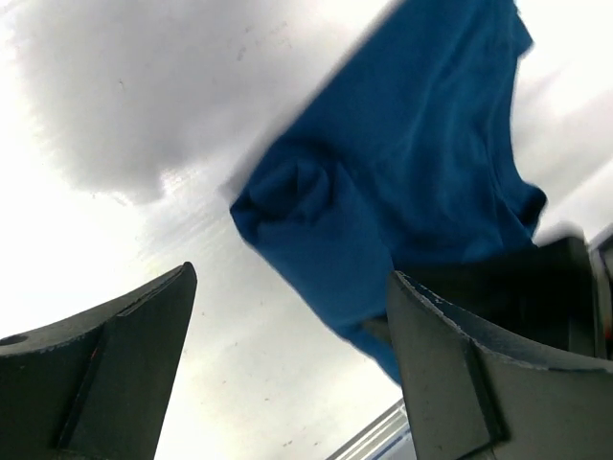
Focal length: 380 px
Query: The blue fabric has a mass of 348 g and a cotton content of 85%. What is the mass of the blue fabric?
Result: The blue fabric has a mass of 348 g.
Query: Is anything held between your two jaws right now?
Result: No, my jaws are open and nothing is gripped between them.
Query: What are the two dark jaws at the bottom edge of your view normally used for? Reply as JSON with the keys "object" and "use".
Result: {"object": "gripper jaws", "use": "grasping and holding objects"}
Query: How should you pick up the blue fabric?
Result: Pinch a raised fold of the fabric and lift it slowly so that it doesn't slip or snag.
Query: What's the depth of point 361,386 in this frame? (in centimetres)
Result: The estimated depth of point 361,386 from the camera is 35.8 cm.
